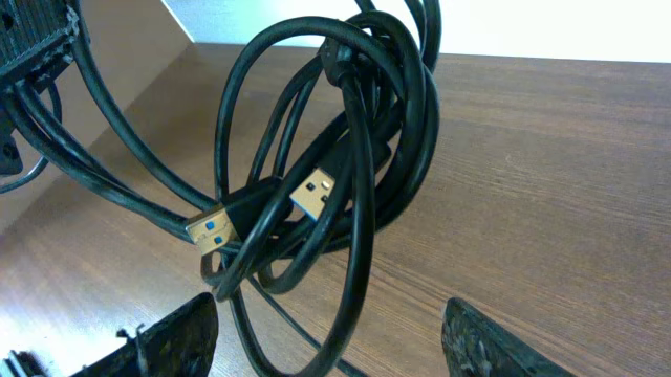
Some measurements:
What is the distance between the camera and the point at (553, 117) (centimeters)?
45.0
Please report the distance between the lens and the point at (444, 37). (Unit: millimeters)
572
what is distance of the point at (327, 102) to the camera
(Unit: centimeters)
62.7
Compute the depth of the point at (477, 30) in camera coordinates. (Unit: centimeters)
53.3
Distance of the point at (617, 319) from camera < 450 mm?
yes
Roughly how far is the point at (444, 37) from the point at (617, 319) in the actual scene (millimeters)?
465
